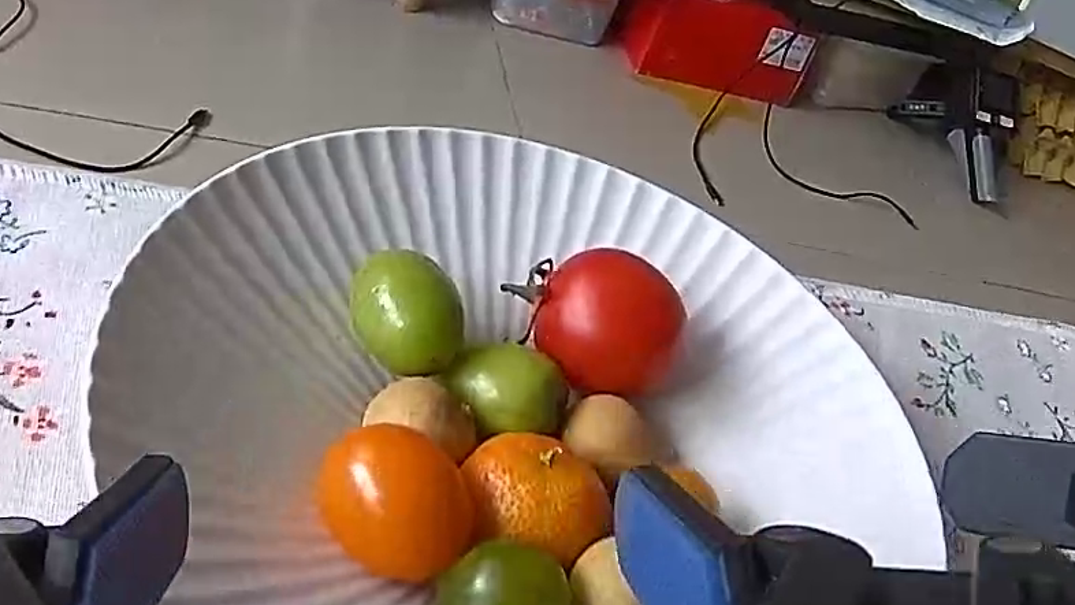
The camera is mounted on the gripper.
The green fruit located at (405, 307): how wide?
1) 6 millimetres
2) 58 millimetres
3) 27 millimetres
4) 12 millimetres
3

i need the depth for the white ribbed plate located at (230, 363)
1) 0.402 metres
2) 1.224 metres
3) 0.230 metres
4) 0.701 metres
3

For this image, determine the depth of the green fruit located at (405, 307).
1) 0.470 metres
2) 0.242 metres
2

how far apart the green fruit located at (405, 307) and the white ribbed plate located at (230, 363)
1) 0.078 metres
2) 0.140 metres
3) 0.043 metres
3

